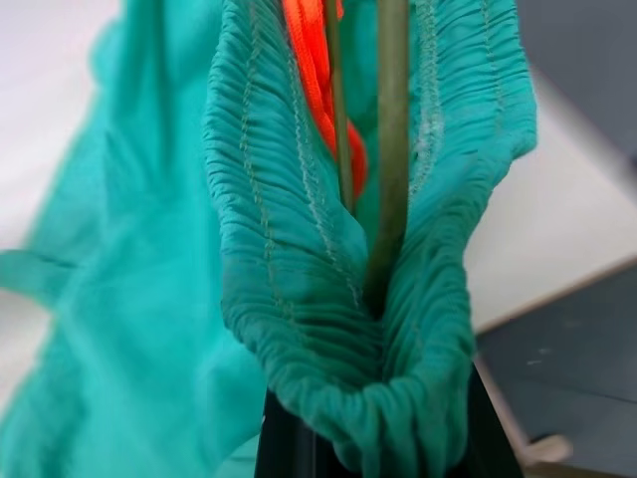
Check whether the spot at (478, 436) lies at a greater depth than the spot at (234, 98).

No

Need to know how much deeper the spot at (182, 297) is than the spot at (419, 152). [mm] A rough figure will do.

118 mm

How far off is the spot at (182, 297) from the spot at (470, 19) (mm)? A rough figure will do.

183 mm

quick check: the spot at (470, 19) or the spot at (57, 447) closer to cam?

The spot at (470, 19)

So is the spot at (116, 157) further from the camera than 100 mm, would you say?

Yes

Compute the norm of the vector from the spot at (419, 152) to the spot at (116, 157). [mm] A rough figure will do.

201 mm

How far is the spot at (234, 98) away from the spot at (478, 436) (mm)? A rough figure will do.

92 mm

